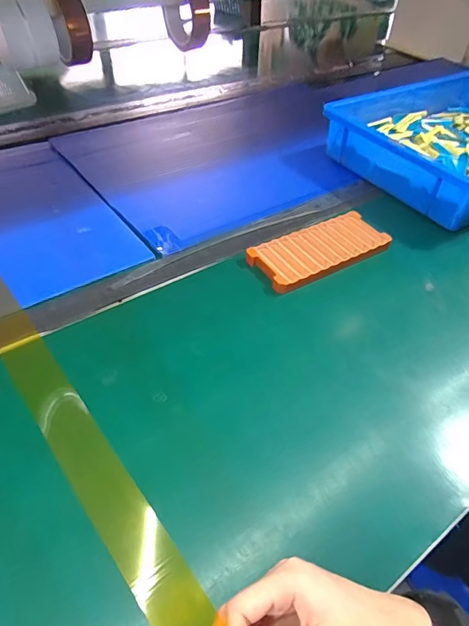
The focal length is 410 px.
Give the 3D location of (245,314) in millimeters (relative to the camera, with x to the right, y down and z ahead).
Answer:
(12, 2, 430)

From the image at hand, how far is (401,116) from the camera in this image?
0.739 m

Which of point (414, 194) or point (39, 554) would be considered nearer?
point (39, 554)

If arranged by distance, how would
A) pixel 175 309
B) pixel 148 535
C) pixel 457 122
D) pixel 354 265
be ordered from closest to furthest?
1. pixel 148 535
2. pixel 175 309
3. pixel 354 265
4. pixel 457 122

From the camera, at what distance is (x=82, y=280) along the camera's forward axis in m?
0.467

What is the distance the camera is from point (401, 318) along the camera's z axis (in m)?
0.432

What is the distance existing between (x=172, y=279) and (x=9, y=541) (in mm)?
287

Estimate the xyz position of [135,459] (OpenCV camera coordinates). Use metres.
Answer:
(-0.078, 0.115, 0.316)

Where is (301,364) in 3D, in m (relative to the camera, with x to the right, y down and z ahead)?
(0.065, 0.051, 0.391)

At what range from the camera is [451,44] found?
1116 millimetres

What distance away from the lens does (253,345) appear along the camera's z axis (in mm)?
404

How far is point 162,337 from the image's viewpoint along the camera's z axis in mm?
410

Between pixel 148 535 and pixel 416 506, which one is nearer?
pixel 148 535

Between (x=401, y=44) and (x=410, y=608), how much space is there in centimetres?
140.4

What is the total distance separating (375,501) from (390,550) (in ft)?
0.113

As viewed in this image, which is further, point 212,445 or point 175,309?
point 175,309

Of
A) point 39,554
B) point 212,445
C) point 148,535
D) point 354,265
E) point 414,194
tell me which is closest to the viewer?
point 148,535

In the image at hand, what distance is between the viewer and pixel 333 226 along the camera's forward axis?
0.532 metres

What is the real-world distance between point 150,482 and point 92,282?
0.825ft

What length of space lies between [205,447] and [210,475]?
0.94 inches

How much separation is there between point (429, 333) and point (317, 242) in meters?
0.171

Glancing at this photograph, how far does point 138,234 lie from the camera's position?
526mm

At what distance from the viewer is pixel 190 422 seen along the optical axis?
346 millimetres
